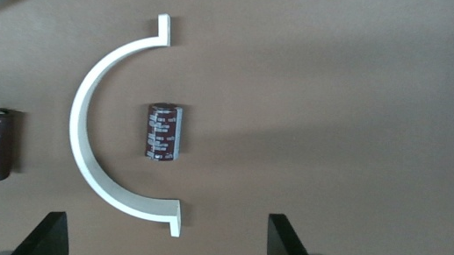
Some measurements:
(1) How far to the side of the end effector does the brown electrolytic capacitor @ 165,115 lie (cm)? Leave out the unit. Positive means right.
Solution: -0.9
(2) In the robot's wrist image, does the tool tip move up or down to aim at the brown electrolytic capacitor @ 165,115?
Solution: up
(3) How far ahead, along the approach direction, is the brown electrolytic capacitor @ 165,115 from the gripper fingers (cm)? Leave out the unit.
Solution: 12.5
